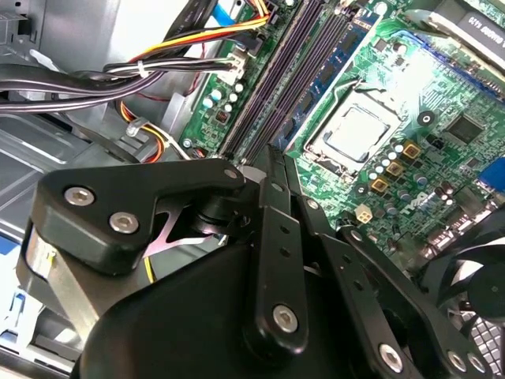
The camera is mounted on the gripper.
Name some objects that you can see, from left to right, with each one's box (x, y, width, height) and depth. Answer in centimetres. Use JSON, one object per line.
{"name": "black cable bundle", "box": [0, 0, 229, 114], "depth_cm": 18.6}
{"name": "white cable connector", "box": [29, 49, 36, 24], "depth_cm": 20.3}
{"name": "green motherboard", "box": [181, 0, 324, 273], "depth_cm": 23.8}
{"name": "blue RAM module", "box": [273, 9, 108, 142], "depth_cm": 20.9}
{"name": "black computer fan", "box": [416, 208, 89, 144], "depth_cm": 20.7}

